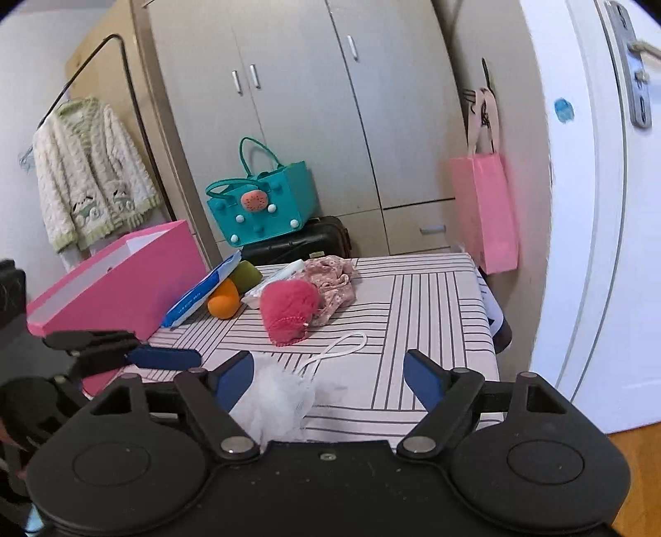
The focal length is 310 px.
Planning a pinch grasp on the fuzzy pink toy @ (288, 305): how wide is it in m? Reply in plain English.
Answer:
Something like 0.055 m.
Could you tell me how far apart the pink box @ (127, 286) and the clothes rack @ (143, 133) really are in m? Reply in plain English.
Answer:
approx 0.807 m
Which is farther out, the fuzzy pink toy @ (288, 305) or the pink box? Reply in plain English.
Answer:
Looks like the pink box.
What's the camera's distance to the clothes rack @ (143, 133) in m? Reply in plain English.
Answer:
Estimated at 0.824 m.
